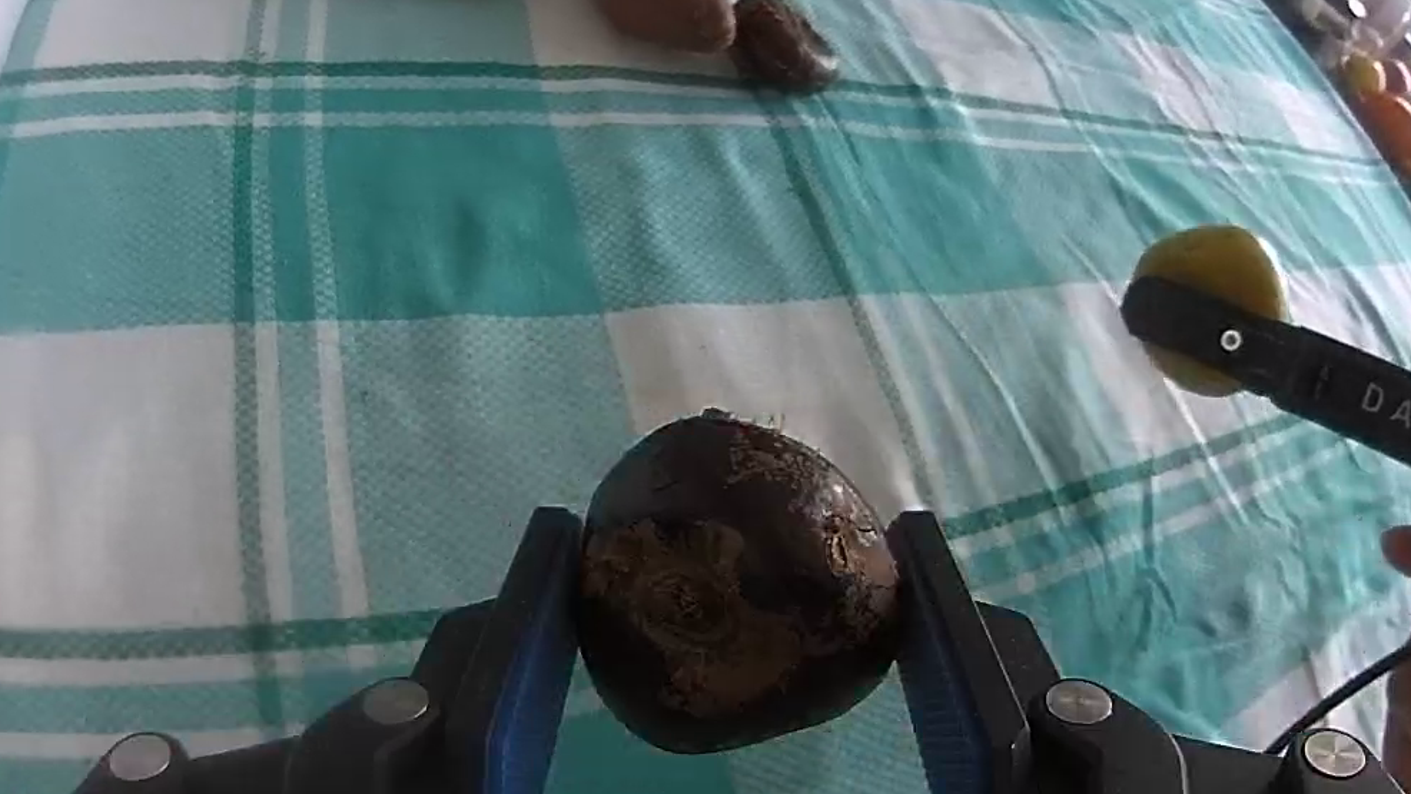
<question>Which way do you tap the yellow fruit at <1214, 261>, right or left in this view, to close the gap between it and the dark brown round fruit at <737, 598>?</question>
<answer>Left</answer>
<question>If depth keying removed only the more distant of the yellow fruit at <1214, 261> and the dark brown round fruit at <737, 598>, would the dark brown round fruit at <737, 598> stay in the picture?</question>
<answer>Yes</answer>
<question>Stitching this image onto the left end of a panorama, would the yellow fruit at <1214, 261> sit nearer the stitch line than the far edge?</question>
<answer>Yes</answer>
